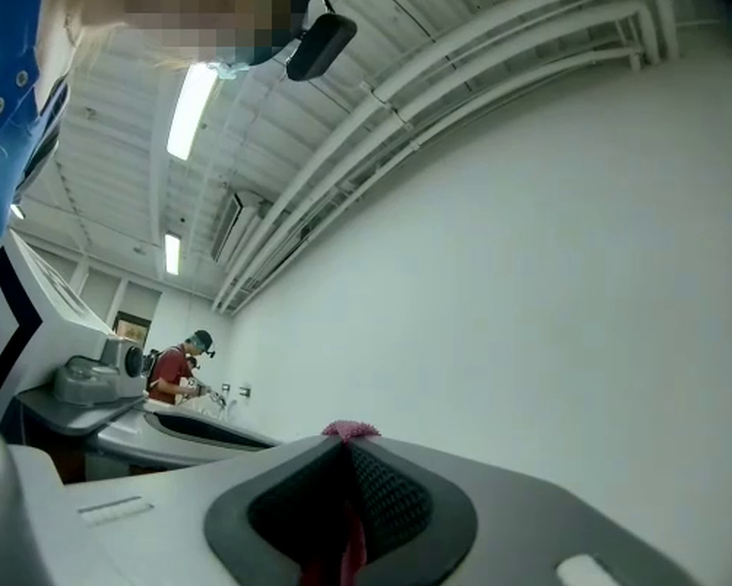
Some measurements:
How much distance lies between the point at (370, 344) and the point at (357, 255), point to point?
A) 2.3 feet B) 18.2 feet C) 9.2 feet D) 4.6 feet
A
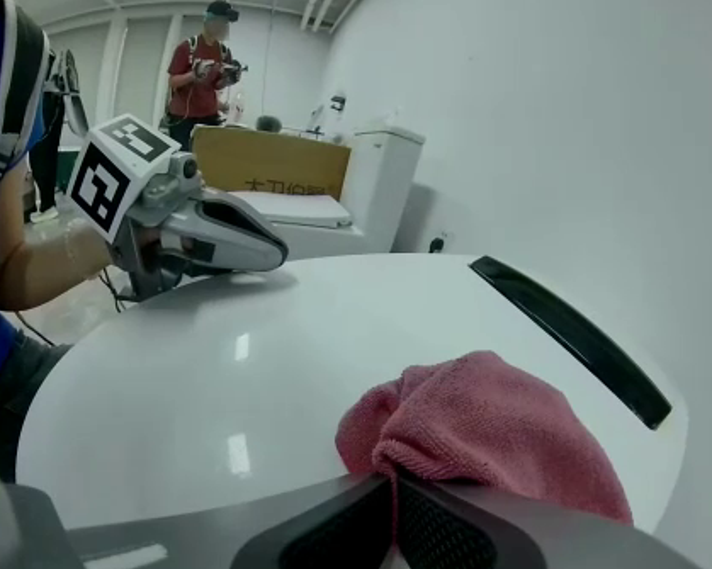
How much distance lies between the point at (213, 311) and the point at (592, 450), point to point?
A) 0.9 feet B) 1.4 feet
A
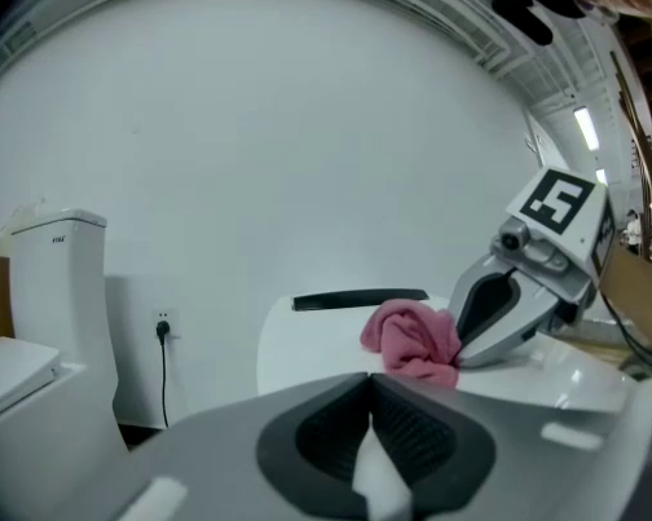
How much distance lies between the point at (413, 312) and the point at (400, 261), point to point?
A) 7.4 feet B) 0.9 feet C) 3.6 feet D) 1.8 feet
D
